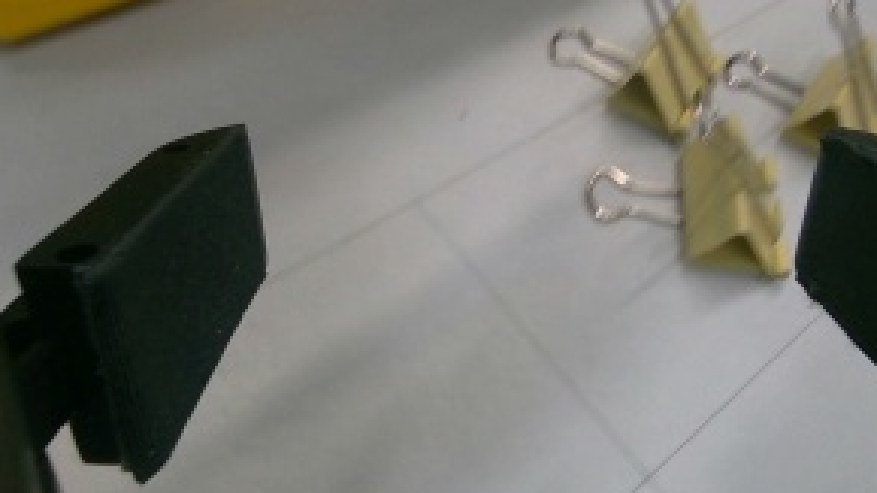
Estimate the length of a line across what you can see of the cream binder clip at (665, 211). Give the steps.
Physical size ≈ 4.9 cm
Edges: (601, 222), (772, 195)
Size in the image = √((772 - 601)² + (222 - 195)²) = 173 px
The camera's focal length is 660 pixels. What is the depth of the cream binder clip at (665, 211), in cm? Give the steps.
Distance = focal length · physical size / size in the image = 660 · 4.9 / 173 = 18.7 cm
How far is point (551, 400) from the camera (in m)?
0.158
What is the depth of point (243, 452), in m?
0.144
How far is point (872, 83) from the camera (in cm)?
21.4
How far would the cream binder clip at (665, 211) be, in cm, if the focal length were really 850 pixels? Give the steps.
Distance = focal length · physical size / size in the image = 850 · 4.9 / 173 = 24.1 cm
